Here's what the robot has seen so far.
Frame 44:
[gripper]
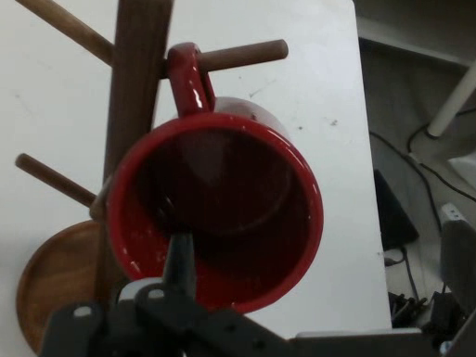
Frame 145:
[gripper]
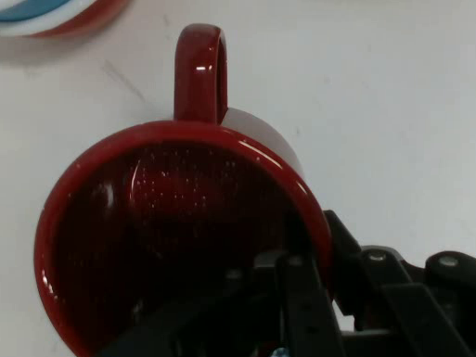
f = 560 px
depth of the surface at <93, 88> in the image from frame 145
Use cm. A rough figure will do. roughly 36 centimeters
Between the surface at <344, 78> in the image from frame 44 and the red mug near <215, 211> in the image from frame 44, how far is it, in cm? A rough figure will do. roughly 43 centimeters
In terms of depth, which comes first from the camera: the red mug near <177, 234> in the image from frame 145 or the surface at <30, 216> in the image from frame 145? the red mug near <177, 234> in the image from frame 145
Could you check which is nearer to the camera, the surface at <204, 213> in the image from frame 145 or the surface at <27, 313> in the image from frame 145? the surface at <204, 213> in the image from frame 145
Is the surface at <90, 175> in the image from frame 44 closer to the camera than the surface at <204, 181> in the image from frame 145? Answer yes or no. no
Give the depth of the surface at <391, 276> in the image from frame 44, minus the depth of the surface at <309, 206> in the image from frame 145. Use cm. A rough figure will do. 98 centimeters
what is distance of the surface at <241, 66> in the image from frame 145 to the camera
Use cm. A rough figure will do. roughly 34 centimeters
